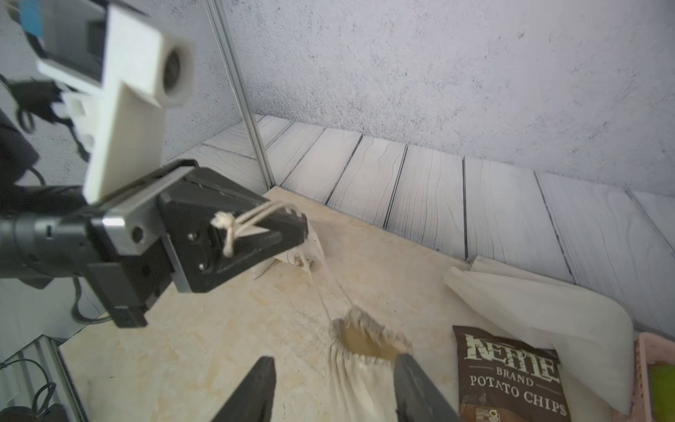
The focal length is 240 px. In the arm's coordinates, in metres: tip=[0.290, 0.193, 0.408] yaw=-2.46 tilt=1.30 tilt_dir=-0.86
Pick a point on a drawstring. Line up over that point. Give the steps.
Drawstring: pixel (223, 221)
Going straight down, the gripper lands: below the picture
Error right in the picture ≈ -0.060 m
Error up in the picture ≈ 0.061 m
Picture right, in the arm's axes = (cos(yaw), sin(yaw)) = (cos(-2.46), sin(-2.46)) = (-0.777, -0.630)
Picture up, in the arm's axes = (-sin(yaw), cos(yaw)) = (0.630, -0.777)
Move = error right * picture right + error up * picture up = -0.060 * (-0.777, -0.630) + 0.061 * (0.630, -0.777) = (0.085, -0.010) m
New position = tip + move = (0.290, 0.193) + (0.085, -0.010) = (0.375, 0.183) m
Length of the move = sqrt(0.085^2 + (-0.010)^2) = 0.086 m
Lined up already (within 0.02 m)? 0.086 >= 0.02, so no
